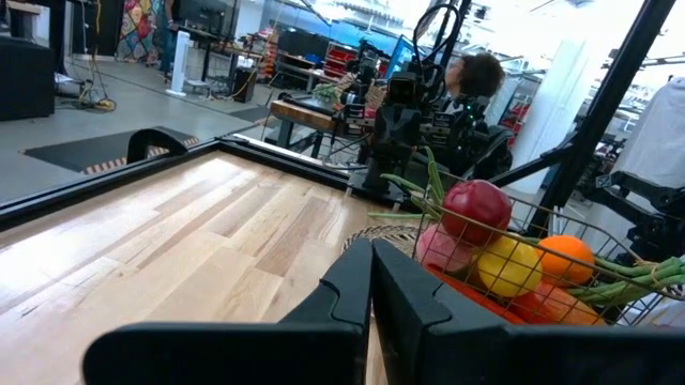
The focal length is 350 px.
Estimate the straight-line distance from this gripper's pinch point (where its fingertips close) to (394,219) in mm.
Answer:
597

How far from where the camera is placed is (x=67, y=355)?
24.9 cm

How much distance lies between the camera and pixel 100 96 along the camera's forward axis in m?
3.805

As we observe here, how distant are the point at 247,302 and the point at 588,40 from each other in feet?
18.774

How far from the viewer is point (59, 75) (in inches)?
136.41

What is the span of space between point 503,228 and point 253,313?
29.7 centimetres

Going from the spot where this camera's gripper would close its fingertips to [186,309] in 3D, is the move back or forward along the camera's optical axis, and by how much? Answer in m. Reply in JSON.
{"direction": "forward", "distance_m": 0.213}

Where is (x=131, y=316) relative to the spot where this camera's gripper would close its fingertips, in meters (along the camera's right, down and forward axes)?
(-0.194, 0.085, 0.187)

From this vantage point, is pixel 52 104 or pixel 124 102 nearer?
pixel 52 104

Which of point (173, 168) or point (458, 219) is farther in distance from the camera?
point (173, 168)

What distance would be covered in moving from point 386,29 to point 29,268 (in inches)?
205.79

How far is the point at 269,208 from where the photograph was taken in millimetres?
581

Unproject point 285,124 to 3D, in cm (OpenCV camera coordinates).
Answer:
(-32.0, -38.0, 186.4)

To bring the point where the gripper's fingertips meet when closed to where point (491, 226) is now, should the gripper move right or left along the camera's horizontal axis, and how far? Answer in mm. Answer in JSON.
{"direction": "right", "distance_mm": 159}

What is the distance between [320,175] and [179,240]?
400 mm

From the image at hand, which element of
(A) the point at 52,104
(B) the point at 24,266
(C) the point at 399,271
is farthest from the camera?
(A) the point at 52,104

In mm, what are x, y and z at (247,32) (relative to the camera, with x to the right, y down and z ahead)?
(-1476, -2479, 5250)

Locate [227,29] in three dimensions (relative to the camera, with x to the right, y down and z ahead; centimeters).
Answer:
(-177.0, -250.6, 519.8)

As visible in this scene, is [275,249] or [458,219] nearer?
[458,219]

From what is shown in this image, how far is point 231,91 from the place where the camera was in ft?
18.439

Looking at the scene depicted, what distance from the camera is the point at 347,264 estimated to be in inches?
3.32

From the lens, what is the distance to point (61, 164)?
2.307 m

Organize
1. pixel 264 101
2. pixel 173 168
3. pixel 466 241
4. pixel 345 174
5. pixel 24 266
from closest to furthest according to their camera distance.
1. pixel 24 266
2. pixel 466 241
3. pixel 173 168
4. pixel 345 174
5. pixel 264 101

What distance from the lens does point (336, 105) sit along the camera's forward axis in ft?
6.610

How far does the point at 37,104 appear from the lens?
2.857 meters

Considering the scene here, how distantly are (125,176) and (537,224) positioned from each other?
780 mm

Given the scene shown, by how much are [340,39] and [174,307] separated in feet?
17.348
